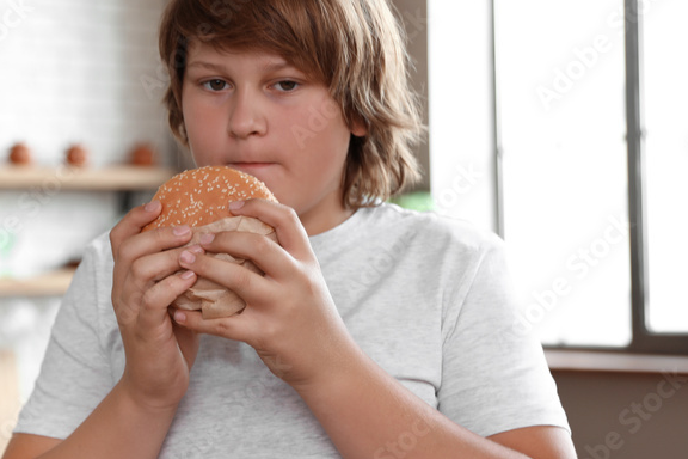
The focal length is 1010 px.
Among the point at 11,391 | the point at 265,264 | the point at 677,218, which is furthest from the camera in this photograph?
the point at 11,391

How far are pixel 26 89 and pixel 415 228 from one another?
159 inches

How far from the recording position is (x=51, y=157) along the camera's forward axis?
4771 mm

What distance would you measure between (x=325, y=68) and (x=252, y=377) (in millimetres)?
310

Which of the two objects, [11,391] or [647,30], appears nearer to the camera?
[647,30]

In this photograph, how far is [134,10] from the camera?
4977mm

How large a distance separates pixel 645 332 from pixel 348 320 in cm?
228

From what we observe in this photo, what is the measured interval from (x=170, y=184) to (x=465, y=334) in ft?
1.05

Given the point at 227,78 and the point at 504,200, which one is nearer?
the point at 227,78

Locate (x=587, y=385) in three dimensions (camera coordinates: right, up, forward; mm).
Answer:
(671, -432, 2822)

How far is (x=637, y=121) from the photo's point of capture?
10.3 feet

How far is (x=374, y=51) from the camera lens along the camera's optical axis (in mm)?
1071

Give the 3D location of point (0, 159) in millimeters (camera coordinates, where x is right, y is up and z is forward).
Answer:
(-1621, 331, 4678)

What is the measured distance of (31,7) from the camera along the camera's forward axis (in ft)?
15.7

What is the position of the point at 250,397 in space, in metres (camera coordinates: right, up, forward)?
(-0.09, -0.16, 0.97)

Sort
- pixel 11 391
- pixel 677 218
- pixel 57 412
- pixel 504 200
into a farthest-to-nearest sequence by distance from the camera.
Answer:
pixel 11 391 > pixel 504 200 > pixel 677 218 > pixel 57 412

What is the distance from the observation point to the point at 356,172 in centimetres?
116

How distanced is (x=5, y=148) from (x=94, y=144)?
0.43 metres

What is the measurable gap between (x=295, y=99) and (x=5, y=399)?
12.6 ft

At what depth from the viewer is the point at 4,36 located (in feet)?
15.4

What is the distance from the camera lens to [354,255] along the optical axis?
1071 mm

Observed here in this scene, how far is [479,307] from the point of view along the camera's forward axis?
992 mm

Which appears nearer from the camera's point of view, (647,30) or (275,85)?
(275,85)
